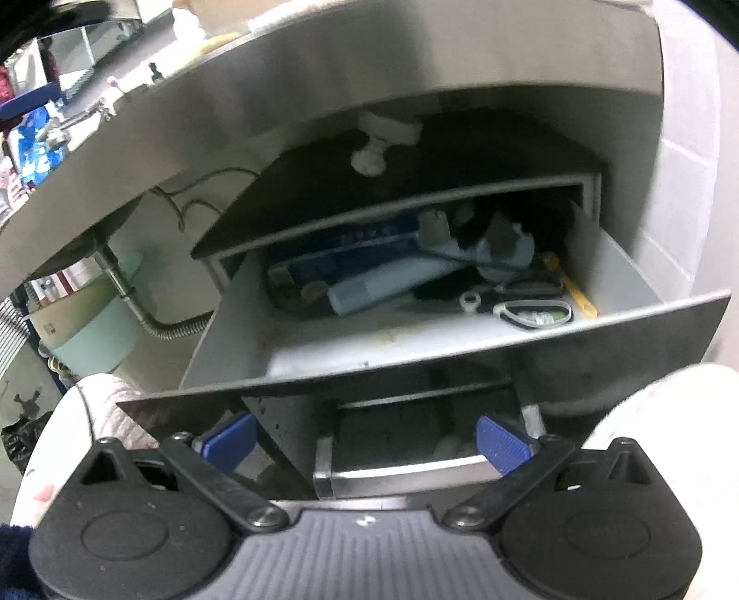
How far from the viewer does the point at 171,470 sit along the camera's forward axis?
0.07m

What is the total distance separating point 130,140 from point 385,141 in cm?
30.0

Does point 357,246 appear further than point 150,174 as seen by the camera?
Yes

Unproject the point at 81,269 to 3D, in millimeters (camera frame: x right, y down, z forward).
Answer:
(-955, -215, 835)

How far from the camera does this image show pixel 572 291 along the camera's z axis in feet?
1.08

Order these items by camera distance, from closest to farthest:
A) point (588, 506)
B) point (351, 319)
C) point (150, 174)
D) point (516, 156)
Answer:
point (588, 506) → point (150, 174) → point (516, 156) → point (351, 319)

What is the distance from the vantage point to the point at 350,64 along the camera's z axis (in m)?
0.16

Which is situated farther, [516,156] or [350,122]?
[350,122]

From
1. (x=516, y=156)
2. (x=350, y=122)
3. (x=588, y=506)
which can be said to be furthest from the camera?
(x=350, y=122)

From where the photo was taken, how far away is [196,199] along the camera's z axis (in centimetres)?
70.3

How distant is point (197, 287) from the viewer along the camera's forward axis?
2.808 feet

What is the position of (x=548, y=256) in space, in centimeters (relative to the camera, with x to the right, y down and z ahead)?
(21.3, -9.2, 36.1)

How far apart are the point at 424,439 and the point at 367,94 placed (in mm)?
213

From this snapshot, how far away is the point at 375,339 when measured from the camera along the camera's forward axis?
0.37 m

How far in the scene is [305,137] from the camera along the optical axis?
0.63m

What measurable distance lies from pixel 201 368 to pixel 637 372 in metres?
0.34

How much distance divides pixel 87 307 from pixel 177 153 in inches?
23.35

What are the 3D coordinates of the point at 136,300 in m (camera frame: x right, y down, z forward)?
(-0.491, -0.072, 0.607)

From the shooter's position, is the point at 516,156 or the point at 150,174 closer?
the point at 150,174

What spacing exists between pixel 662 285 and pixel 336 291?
35.9 cm

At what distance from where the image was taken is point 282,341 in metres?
0.41

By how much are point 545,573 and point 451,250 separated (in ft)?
1.20

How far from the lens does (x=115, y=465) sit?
0.07 m
